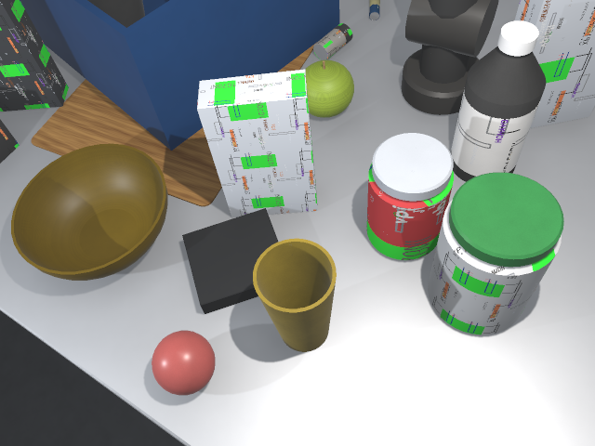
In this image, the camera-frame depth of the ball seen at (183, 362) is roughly 46.8 centimetres.
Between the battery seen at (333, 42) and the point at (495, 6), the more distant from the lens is the battery seen at (333, 42).
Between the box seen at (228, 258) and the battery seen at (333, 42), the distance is 33.8 centimetres.
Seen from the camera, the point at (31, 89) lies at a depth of 71.0 centimetres.
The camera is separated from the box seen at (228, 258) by 56.0 centimetres.
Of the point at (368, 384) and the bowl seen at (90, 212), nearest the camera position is the point at (368, 384).
